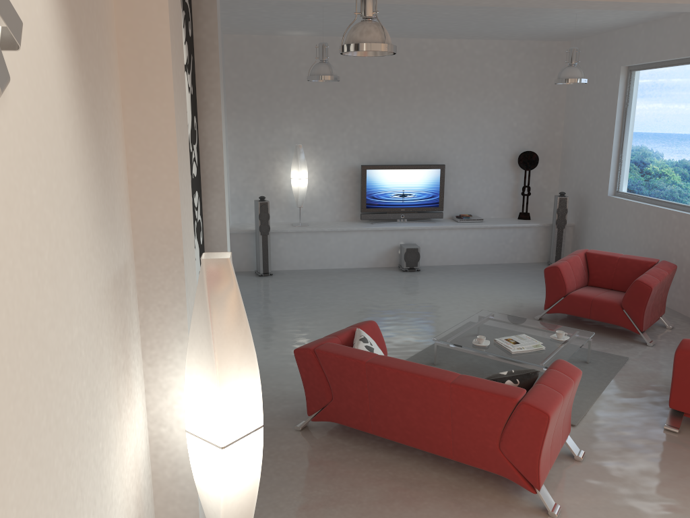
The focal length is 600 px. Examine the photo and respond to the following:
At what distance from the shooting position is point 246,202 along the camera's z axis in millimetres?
9526

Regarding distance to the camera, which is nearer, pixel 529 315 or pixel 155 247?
pixel 155 247

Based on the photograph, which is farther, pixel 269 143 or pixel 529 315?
pixel 269 143

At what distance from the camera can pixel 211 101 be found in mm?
5033

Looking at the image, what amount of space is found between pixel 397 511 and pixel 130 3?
3.02 meters

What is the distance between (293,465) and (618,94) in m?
7.08

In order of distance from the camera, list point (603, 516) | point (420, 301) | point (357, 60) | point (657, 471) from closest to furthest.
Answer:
point (603, 516), point (657, 471), point (420, 301), point (357, 60)

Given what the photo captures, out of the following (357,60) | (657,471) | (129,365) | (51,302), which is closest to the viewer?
(51,302)

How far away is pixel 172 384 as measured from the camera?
262 centimetres

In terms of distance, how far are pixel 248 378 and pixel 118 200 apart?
0.85 meters

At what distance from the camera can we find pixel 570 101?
970cm

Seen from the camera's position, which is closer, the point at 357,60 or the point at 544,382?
the point at 544,382

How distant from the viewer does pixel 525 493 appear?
376 cm

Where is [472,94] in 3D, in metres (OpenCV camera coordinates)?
(2.04, -2.64, 9.62)

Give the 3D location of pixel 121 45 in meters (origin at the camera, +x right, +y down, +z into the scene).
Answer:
(-0.85, -0.82, 2.29)

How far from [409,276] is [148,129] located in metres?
6.78

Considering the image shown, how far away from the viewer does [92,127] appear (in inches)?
75.8

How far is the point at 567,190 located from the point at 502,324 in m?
4.80

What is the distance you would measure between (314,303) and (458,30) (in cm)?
434

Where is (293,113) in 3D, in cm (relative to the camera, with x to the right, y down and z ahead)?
(-80, -226, 931)

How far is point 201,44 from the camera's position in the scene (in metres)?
4.92

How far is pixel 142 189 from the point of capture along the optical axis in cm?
242

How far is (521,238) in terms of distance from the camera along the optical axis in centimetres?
965
